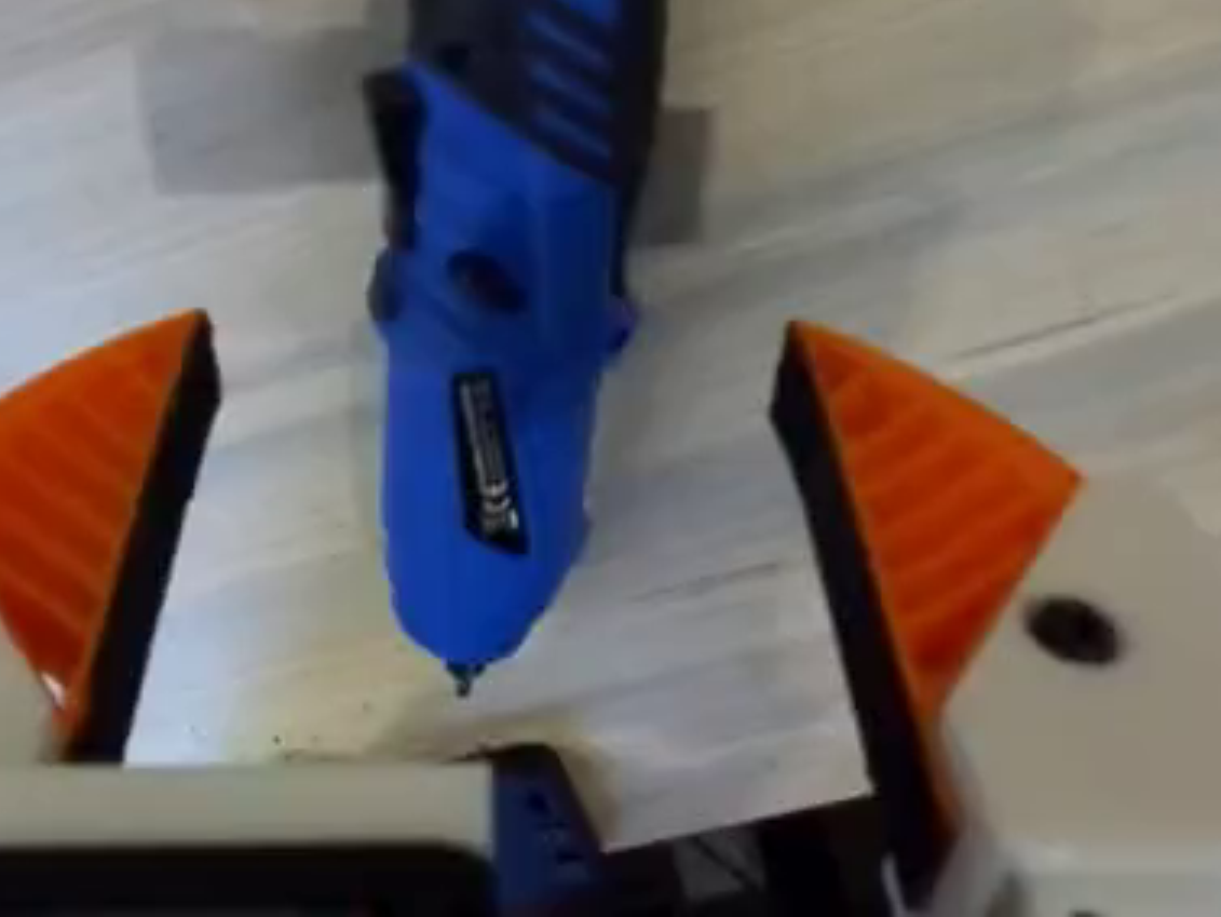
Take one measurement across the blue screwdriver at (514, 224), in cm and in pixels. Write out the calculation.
Actual size ≈ 4.7 cm
Edges: (385, 213), (624, 234)
Size in the image = √((624 − 385)² + (234 − 213)²) = 240 px
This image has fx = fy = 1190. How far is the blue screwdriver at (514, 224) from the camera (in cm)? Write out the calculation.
Distance = focal length × actual size / size in the image = 1190 × 4.7 / 240 = 23.3 cm
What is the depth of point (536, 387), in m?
0.240
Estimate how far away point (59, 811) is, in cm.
9.6
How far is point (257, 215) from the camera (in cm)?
26.2
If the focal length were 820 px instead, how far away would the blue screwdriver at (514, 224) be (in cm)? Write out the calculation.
Distance = focal length × actual size / size in the image = 820 × 4.7 / 240 = 16.1 cm
